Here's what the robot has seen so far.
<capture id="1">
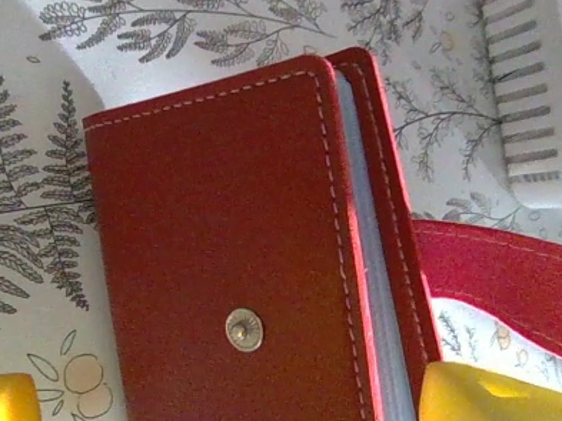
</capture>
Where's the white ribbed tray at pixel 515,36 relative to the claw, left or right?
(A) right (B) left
A
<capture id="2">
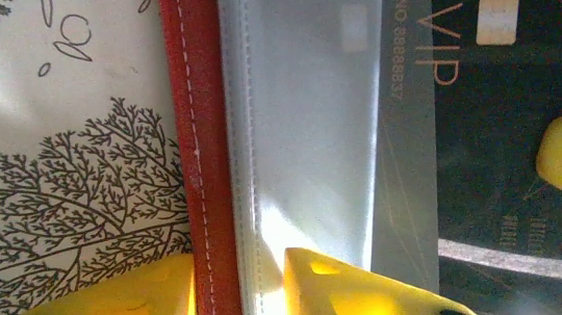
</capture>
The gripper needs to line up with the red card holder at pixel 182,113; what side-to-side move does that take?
1.2 centimeters left
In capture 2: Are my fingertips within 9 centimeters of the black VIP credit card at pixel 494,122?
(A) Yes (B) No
A
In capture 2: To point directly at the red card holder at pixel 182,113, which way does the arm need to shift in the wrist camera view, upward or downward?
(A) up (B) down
A
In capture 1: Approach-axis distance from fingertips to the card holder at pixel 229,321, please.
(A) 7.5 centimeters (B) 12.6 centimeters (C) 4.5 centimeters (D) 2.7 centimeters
D
